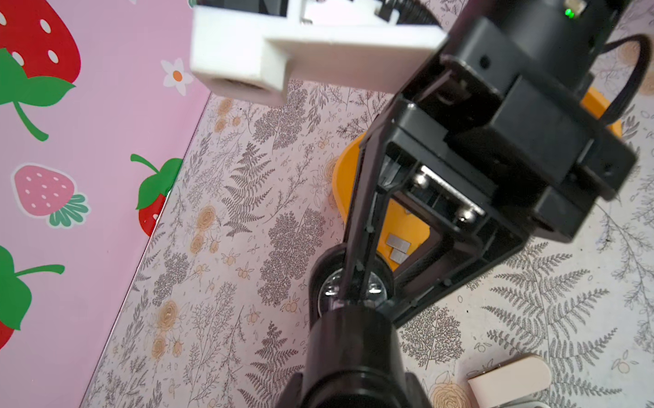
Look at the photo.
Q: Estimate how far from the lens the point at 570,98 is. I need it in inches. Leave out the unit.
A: 3.1
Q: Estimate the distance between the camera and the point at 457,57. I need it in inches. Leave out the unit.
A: 3.1
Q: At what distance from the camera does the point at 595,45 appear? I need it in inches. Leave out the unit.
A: 4.2
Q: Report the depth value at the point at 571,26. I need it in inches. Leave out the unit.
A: 4.0
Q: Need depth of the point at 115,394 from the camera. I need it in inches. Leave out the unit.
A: 18.9
